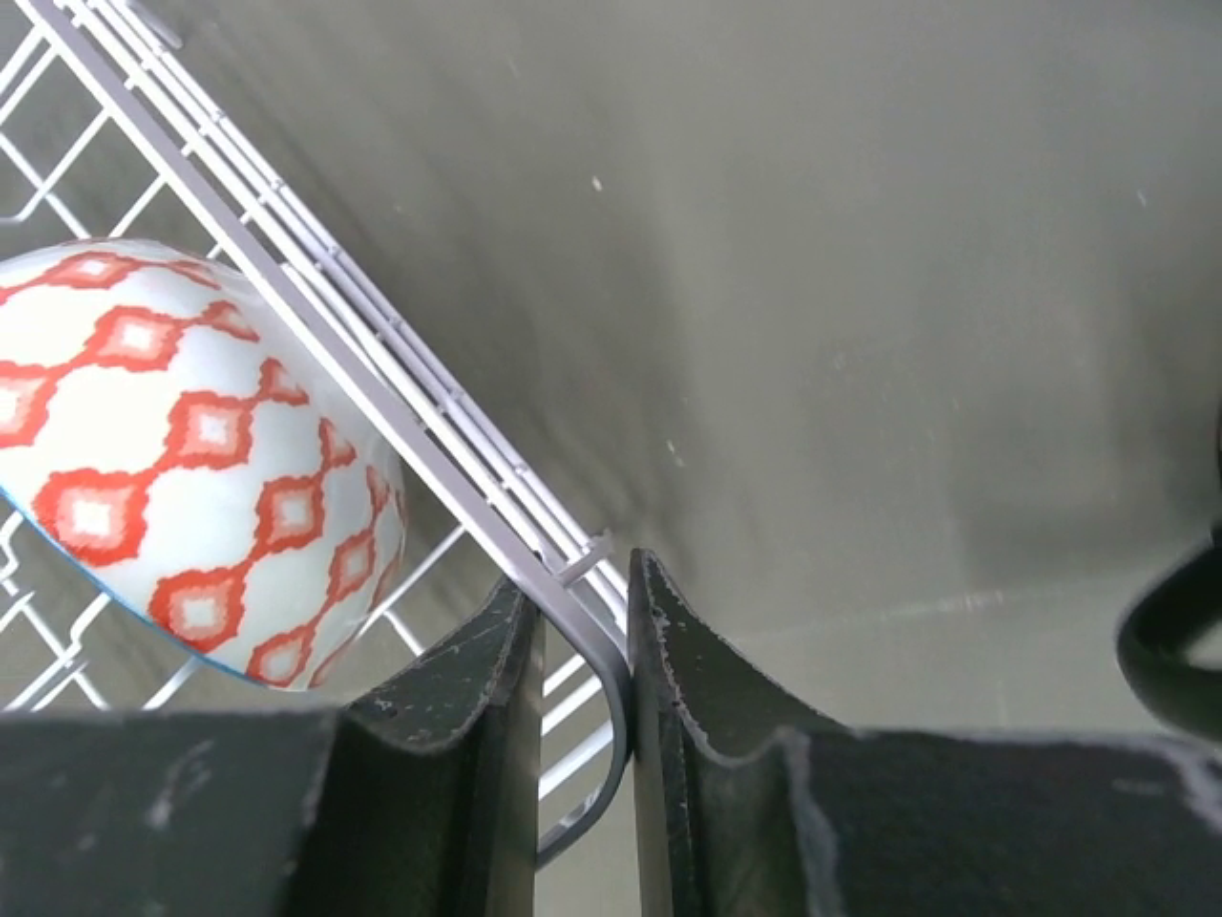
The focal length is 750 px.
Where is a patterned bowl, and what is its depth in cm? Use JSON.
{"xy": [184, 449], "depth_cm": 12.7}
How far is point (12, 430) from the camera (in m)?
0.12
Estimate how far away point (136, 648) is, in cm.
28.0
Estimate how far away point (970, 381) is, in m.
0.21
